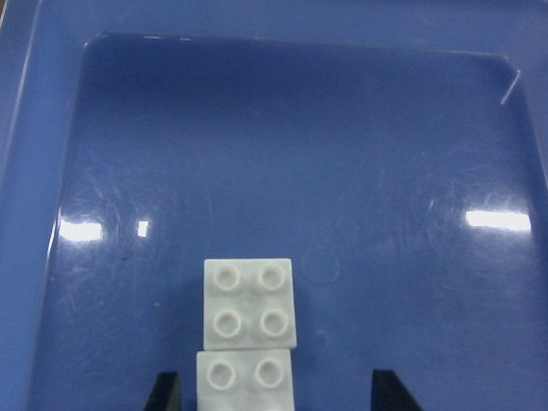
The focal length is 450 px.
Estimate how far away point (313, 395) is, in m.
0.17
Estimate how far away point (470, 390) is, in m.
0.17
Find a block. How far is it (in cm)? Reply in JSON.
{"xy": [245, 387], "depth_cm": 14.5}
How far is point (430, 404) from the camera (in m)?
0.17
